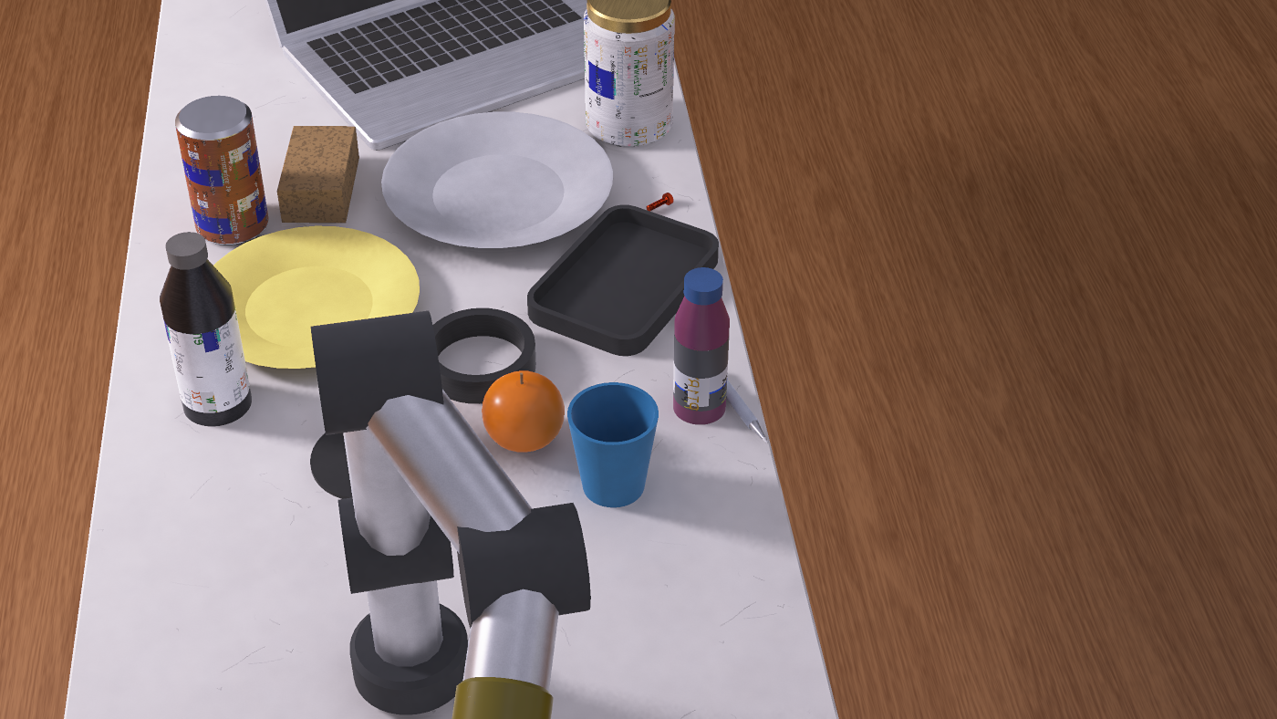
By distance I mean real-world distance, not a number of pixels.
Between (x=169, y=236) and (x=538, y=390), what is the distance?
17.44 inches

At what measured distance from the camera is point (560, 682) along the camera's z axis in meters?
1.306

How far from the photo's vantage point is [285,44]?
6.253ft

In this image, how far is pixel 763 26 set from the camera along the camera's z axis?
338.1cm

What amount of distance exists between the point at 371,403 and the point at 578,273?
2.043 ft

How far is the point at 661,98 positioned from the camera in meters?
1.763

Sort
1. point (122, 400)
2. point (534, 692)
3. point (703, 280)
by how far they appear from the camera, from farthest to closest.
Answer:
point (122, 400), point (703, 280), point (534, 692)

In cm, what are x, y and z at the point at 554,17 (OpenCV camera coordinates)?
(-8.8, -35.7, 194.4)

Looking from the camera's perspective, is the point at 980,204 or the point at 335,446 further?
the point at 980,204

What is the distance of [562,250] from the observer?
167.2cm

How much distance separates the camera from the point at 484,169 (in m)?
1.757

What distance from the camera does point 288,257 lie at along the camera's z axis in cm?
164.9

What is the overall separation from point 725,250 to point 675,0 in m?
0.750

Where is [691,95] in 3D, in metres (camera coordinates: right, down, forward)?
(0.092, -0.456, 3.211)

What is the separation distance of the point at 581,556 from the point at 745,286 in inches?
71.67

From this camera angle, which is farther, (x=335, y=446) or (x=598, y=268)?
(x=598, y=268)

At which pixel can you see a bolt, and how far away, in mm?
[661,202], 1714 mm

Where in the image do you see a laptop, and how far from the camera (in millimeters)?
[429, 57], 1889 millimeters

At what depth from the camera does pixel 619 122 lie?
5.796ft
